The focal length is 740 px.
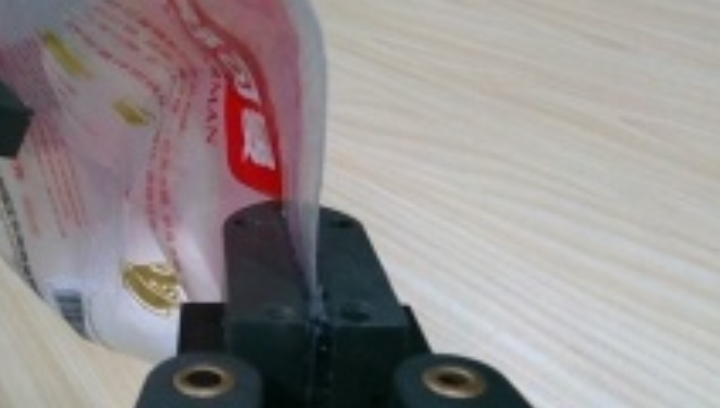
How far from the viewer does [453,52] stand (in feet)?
1.57

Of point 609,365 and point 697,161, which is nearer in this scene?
point 609,365

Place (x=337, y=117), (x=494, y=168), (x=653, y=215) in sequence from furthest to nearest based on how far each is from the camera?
(x=337, y=117), (x=494, y=168), (x=653, y=215)

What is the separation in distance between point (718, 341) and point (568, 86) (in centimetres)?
17.8

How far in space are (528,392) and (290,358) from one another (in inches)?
9.01

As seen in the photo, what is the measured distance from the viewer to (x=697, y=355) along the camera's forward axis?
0.29 meters

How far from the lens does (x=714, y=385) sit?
0.934ft

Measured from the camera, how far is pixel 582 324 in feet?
1.02

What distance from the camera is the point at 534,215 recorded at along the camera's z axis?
0.36 meters

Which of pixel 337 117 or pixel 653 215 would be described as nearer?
pixel 653 215

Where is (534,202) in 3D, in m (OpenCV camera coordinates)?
(0.080, -0.001, 0.368)

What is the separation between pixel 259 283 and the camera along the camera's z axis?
86 mm

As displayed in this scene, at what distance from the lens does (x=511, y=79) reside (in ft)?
1.47

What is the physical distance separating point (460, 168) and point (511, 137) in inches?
1.33

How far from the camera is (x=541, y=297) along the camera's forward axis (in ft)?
1.07

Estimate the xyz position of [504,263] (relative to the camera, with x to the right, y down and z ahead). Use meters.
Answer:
(0.061, 0.026, 0.342)

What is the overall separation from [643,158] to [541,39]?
0.12 meters

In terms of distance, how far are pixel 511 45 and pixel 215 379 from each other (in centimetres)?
43.1

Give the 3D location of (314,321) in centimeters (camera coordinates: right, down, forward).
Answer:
(-0.5, 1.3, 8.2)

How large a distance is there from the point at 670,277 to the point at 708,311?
0.02 metres

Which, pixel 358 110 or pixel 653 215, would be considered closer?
pixel 653 215

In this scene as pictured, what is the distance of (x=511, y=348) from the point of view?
308 millimetres

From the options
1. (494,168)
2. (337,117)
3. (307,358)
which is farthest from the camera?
(337,117)
